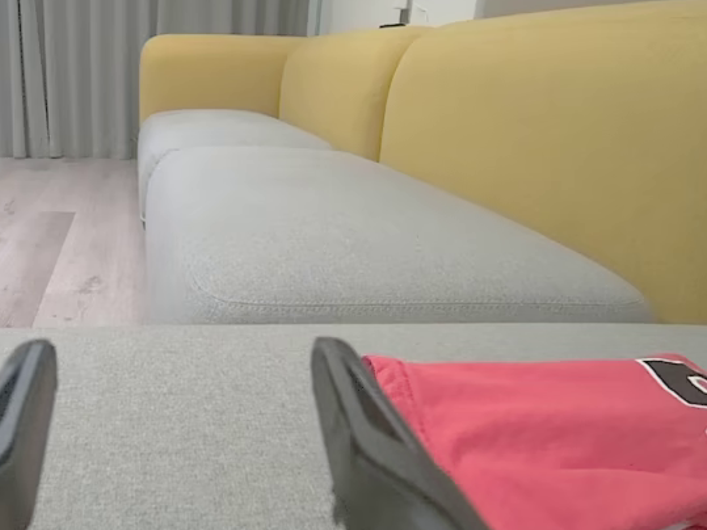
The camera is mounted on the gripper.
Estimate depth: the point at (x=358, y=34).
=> roughly 2.17 metres
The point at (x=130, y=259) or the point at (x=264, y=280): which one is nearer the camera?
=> the point at (x=264, y=280)
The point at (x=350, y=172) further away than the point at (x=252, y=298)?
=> yes
